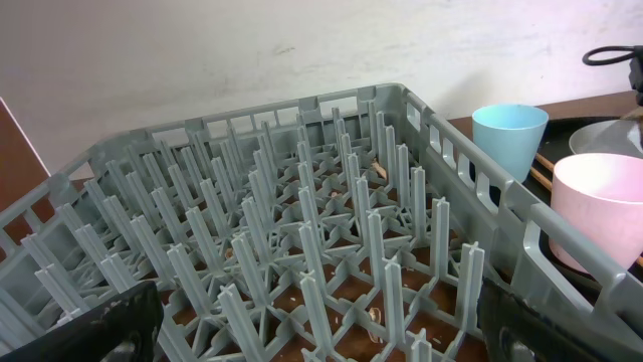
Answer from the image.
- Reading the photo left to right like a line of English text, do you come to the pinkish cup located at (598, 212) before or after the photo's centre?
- after
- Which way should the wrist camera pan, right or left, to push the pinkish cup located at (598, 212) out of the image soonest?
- left
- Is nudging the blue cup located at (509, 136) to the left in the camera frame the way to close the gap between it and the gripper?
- yes
